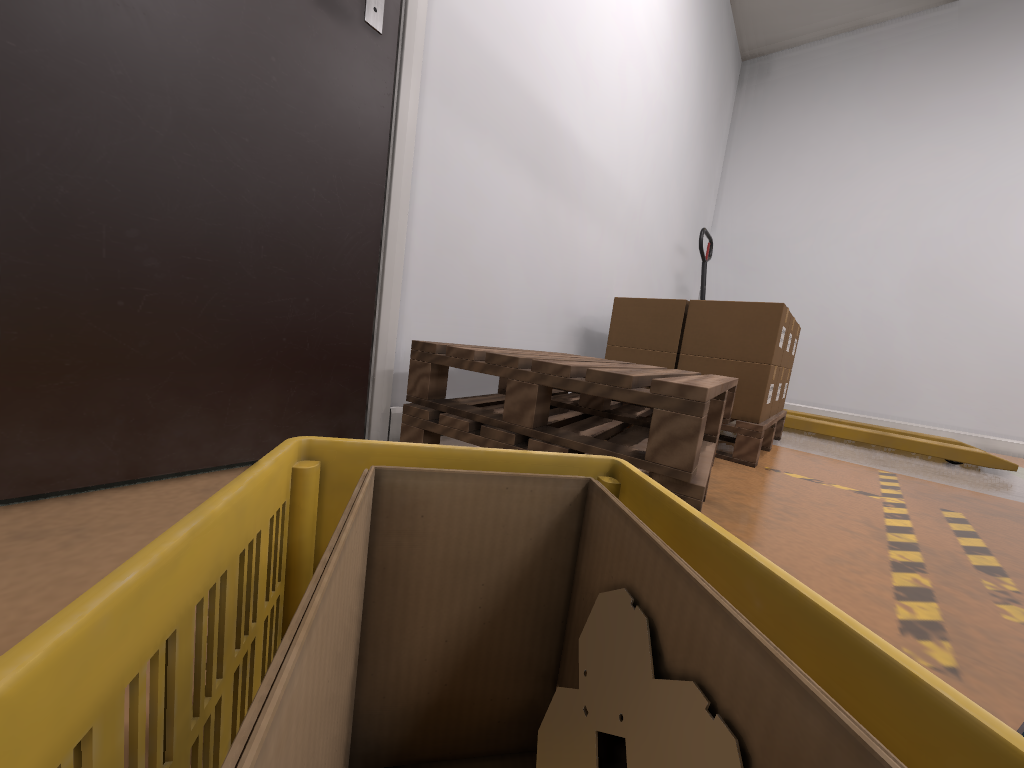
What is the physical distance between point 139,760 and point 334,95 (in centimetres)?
98.9

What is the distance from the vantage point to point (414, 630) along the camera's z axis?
257 mm

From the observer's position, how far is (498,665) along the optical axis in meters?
0.273

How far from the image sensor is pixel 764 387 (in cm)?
126.1

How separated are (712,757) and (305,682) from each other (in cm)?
14.0

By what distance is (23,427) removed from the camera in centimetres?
53.8

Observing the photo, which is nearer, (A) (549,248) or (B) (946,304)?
(A) (549,248)

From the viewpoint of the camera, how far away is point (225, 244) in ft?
2.236

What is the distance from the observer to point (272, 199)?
726 mm

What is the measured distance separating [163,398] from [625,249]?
1.944 m

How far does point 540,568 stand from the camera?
269 millimetres

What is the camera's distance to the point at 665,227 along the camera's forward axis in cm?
242.3

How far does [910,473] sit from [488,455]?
6.461ft

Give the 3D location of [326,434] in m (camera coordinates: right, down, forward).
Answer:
(-0.431, 0.117, 0.892)

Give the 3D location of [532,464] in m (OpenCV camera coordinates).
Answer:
(0.019, 0.074, 0.354)

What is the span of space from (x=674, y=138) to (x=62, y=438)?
282.2 centimetres

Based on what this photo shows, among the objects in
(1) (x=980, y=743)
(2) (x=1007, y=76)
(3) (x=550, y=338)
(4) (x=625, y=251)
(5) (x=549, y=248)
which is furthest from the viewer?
(2) (x=1007, y=76)

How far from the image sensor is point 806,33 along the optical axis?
9.250 ft

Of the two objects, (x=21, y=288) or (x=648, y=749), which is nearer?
(x=648, y=749)

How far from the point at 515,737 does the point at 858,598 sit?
604 millimetres

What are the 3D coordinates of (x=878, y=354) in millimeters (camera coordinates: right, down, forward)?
(2574, -207, 2695)

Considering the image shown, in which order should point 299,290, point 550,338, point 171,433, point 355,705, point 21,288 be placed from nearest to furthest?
point 355,705
point 21,288
point 171,433
point 299,290
point 550,338

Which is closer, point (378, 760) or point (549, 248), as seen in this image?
point (378, 760)
